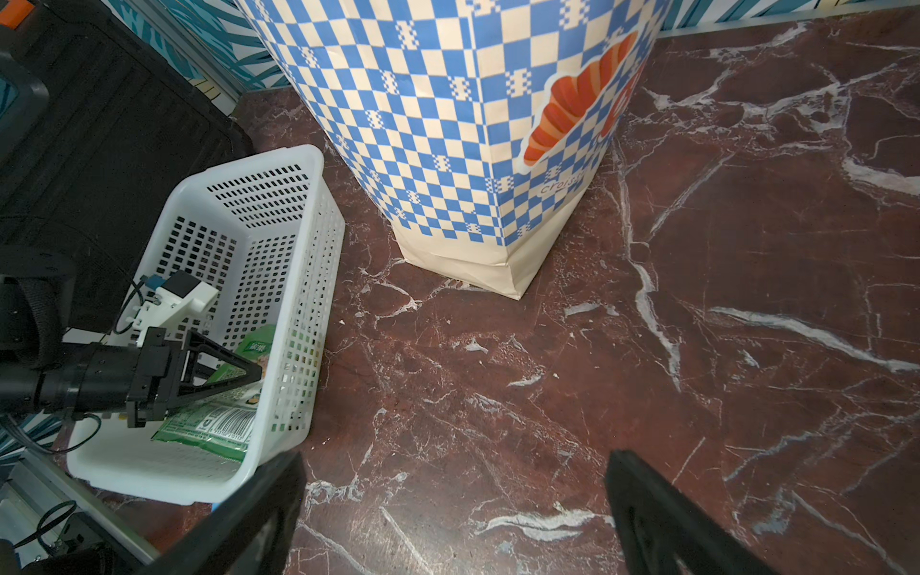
**Question:** How far forward along the tool axis does the bag near (467, 100) sit relative to the gripper's fingertips? No need to be exact. Say it as you would aloud.
**Answer:** one hundred twenty-five millimetres

**Question:** Are my finger tips less than 800 millimetres off from the light green packet? Answer yes or no.
**Answer:** yes

**Question:** In image space from the wrist cam, does the gripper go up or down toward the bag near (467, 100)?
**Answer:** up

**Question:** From the jaws, how far left or right is the bag near (467, 100)? No need to be exact. Say it as you would aloud.
**Answer:** right: seven millimetres

